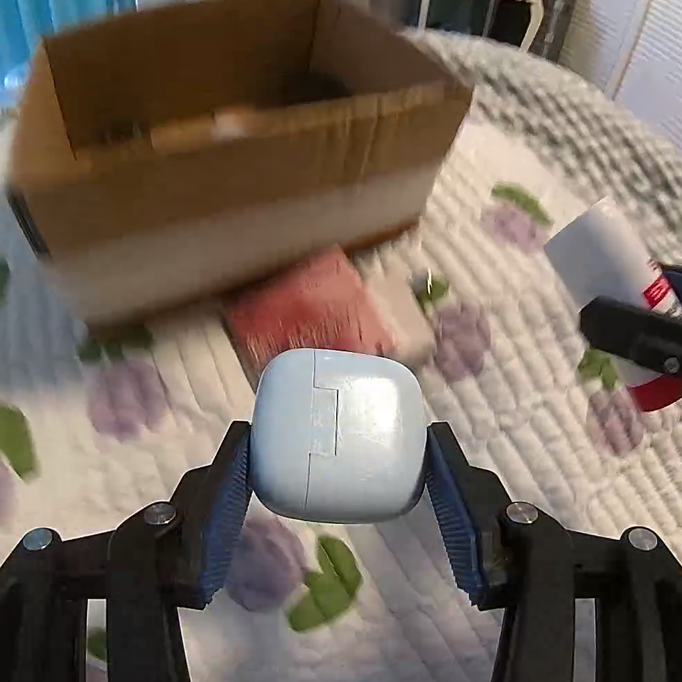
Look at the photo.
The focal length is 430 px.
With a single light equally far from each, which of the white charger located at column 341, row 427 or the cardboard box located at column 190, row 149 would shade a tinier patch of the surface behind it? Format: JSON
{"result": "the white charger"}
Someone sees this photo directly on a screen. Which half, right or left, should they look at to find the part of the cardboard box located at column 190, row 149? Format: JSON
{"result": "left"}
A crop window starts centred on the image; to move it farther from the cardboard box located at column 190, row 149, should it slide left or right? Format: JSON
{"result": "right"}
